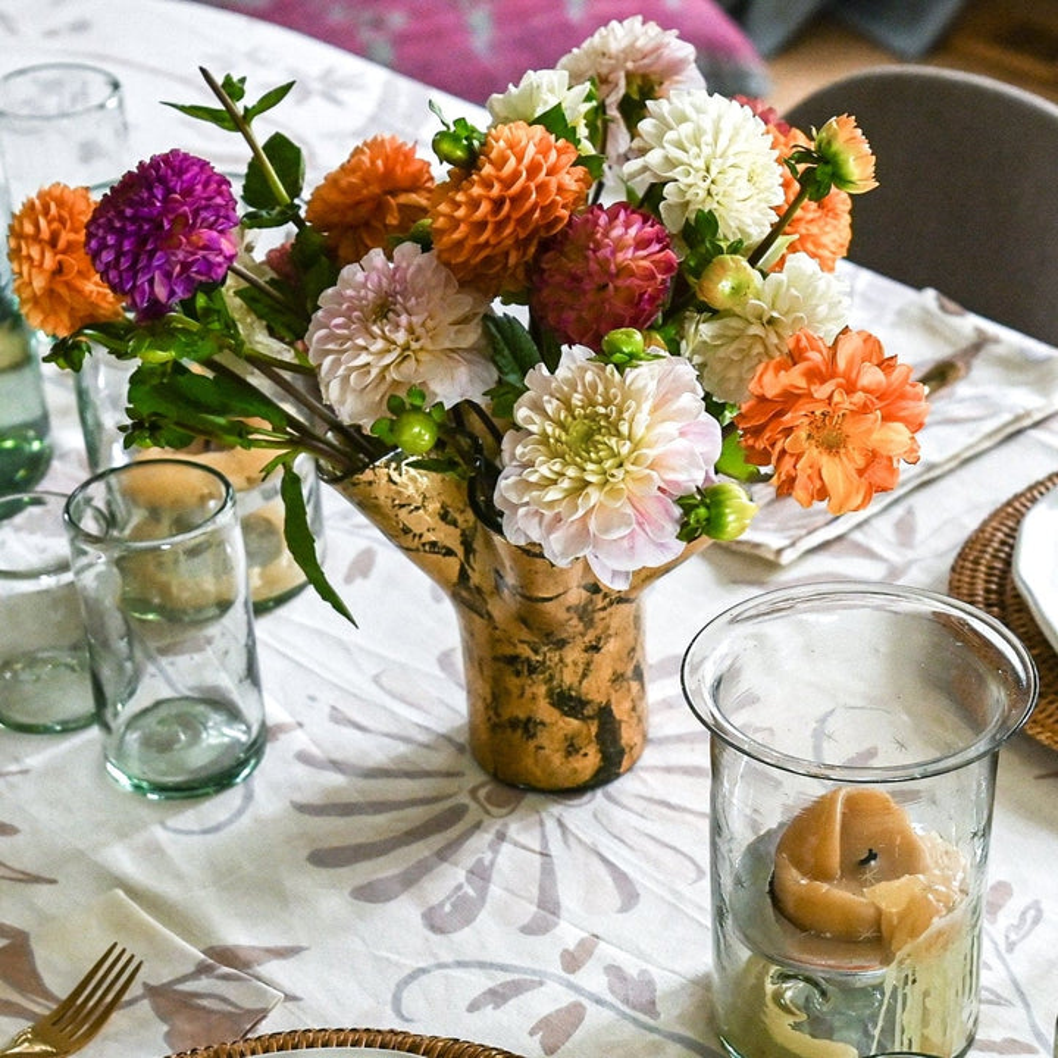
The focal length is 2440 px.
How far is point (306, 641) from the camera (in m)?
1.310
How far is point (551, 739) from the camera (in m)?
1.163
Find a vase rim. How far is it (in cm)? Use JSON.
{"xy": [845, 601], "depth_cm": 105.0}
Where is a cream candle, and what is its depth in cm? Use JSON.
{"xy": [863, 870], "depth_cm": 98.2}
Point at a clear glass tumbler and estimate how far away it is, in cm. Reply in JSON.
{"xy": [169, 628], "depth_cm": 118.8}
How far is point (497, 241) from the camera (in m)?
0.987
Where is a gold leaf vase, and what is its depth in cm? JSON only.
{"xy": [523, 637], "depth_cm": 112.3}
